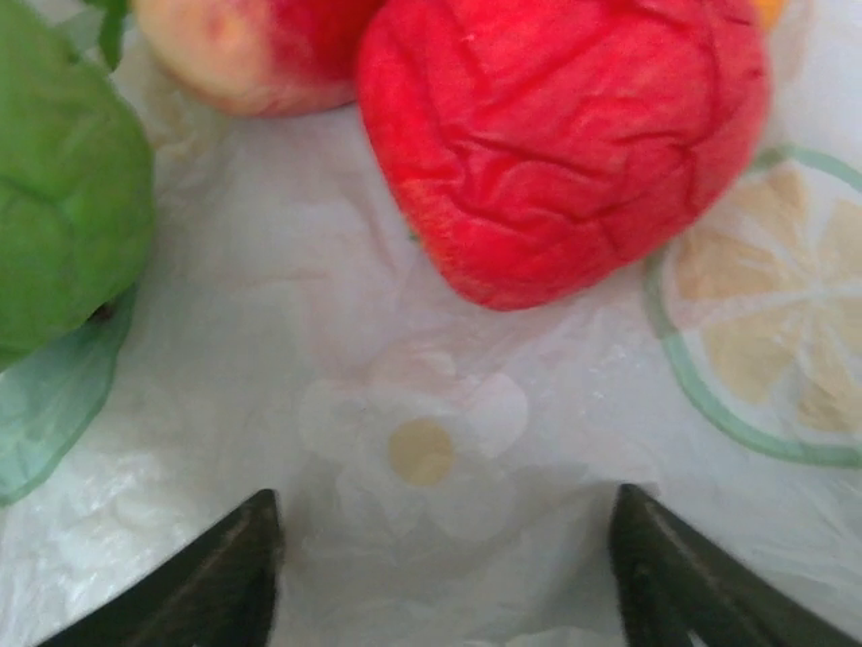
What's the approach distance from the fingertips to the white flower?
1.0 cm
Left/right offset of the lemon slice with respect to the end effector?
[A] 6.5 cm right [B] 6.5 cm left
[A] 6.5 cm right
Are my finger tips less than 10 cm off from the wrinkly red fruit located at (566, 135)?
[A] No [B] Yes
[B] Yes
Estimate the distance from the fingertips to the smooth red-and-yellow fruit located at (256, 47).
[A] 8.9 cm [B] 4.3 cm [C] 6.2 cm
[A] 8.9 cm
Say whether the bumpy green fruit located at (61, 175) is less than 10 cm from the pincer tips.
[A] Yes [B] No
[A] Yes
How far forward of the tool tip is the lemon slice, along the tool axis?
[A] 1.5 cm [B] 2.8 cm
[B] 2.8 cm
